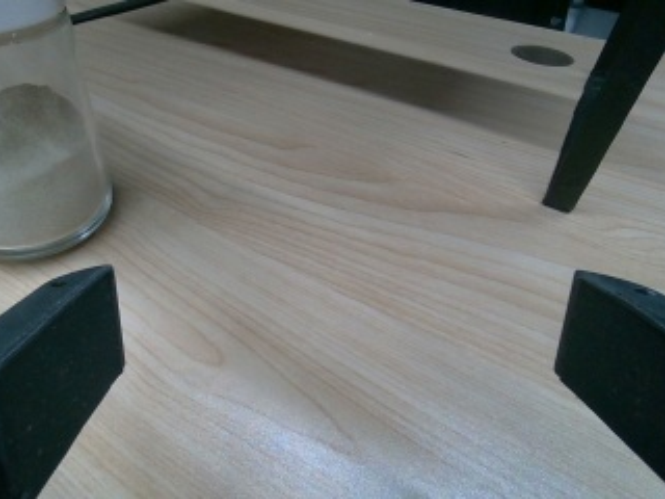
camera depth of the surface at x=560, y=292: 14.0 centimetres
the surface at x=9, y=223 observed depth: 11.1 centimetres
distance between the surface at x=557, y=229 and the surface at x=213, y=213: 12.0 centimetres
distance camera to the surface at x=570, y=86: 26.6 centimetres
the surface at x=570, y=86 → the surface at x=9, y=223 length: 28.1 centimetres
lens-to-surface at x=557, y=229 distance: 16.4 centimetres
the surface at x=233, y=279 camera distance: 12.8 centimetres
